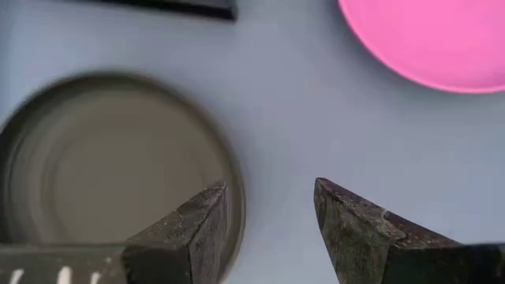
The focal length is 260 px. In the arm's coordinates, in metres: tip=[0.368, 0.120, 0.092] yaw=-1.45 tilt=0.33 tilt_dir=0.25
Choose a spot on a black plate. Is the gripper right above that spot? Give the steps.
Black plate: at (110, 165)
Spot straight below the gripper: (273, 166)
Error right in the image ≈ -0.129 m
Error up in the image ≈ 0.002 m
Image right, in the arm's axes = (cos(yaw), sin(yaw)) = (cos(-1.45), sin(-1.45)) = (0.121, -0.993)
Image up, in the arm's axes = (-sin(yaw), cos(yaw)) = (0.993, 0.121)
Move = error right × image right + error up × image up = -0.129 × (0.121, -0.993) + 0.002 × (0.993, 0.121) = (-0.014, 0.128) m
Target = tip + move = (0.368, 0.120) + (-0.014, 0.128) = (0.354, 0.248) m
Length of the move = √((-0.014)² + 0.128²) = 0.129 m
Lined up (within 0.02 m)? 0.129 ≥ 0.02, so no
